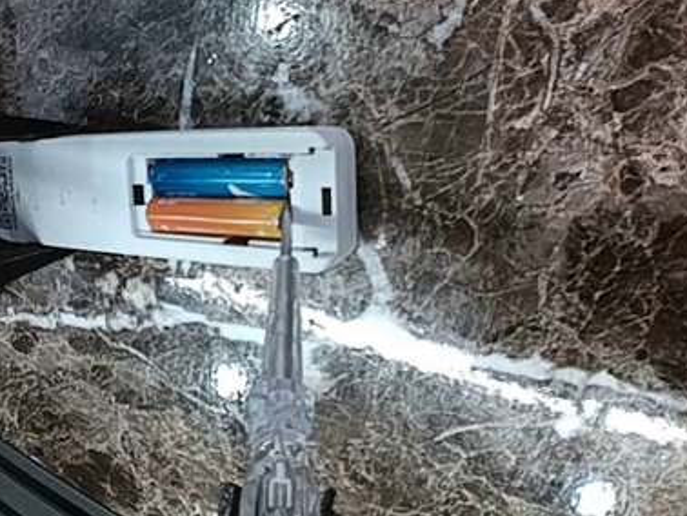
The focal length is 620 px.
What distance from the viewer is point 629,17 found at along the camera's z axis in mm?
132

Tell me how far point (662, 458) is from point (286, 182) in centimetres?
12.3

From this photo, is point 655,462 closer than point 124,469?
Yes

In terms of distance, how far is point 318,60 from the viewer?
0.534 ft

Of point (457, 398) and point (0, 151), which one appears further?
point (0, 151)

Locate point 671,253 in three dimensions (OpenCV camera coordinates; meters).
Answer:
(0.080, 0.000, 0.138)

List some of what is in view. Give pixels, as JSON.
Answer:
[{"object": "thin clear-handled pick", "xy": [277, 335]}]

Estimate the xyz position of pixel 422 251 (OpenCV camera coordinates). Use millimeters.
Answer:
(21, -2, 162)

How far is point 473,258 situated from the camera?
0.515 ft

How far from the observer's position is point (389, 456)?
175 millimetres

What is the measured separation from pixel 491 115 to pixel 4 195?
0.16 meters

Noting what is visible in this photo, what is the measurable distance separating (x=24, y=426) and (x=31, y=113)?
134 mm

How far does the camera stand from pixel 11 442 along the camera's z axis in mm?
245

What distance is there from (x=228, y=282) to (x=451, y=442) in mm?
81

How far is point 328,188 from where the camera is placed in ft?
0.48

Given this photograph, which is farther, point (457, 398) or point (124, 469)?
point (124, 469)

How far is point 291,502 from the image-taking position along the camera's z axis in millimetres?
90

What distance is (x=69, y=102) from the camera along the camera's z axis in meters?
0.20
